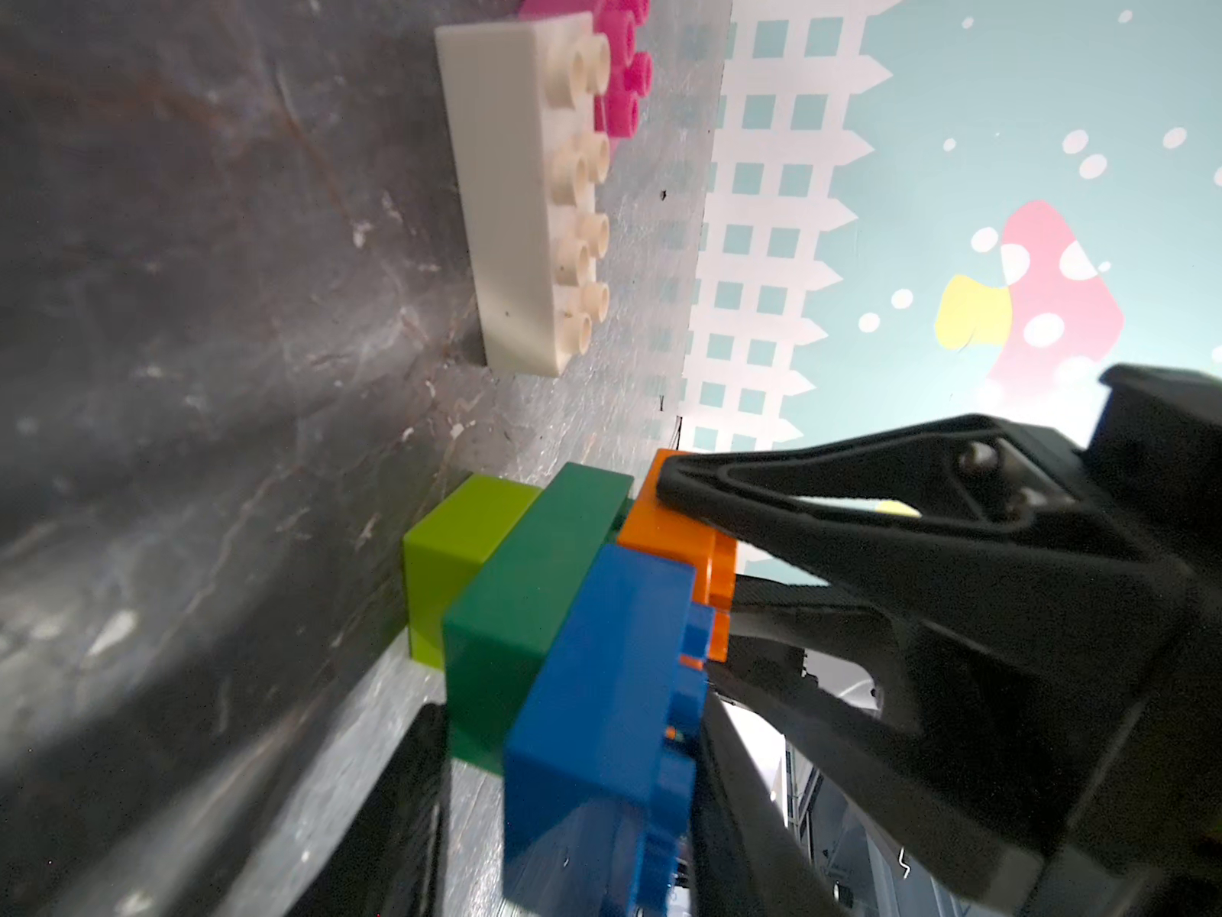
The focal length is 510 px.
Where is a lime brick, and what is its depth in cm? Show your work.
Position in the image: (452, 542)
Opposite edges: (405, 534), (476, 573)
Apparent span = √((476 - 405)² + (573 - 534)²) = 81 px
Actual span ≈ 1.7 cm
Distance from the camera = focal length × actual span / apparent span = 510 × 1.7 / 81 = 10.7 cm
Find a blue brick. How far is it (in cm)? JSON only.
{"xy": [599, 781], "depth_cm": 7.0}
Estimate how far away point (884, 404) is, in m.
0.590
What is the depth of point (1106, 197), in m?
0.468
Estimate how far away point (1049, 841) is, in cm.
10.0
